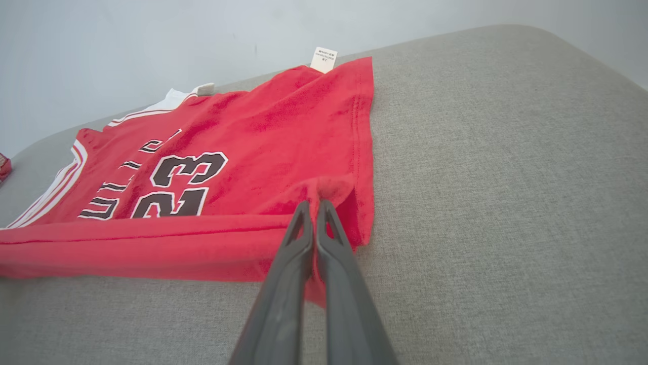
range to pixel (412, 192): 18.3 centimetres.
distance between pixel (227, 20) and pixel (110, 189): 41.6 centimetres.
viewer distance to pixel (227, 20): 48.1 centimetres.
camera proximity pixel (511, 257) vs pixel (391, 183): Pixel (511, 257).
